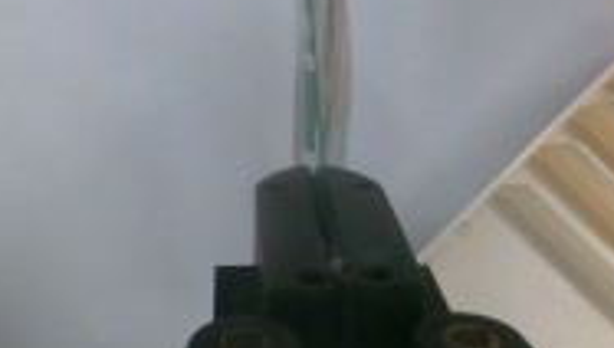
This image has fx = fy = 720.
> What's the camera depth reading for the spot at column 526, row 224? A rough figure will do.
36 centimetres
> What depth does the camera see the spot at column 359, row 142 at? A rough figure will do.
37 centimetres
> How far does the camera sit from the spot at column 37, row 123? A rough figure will do.
38 centimetres
> depth from camera for the spot at column 21, row 152
A rough figure will do.
38 centimetres
> How far is the spot at column 126, row 83 to the spot at column 408, row 136? A rough figure will do.
15 centimetres
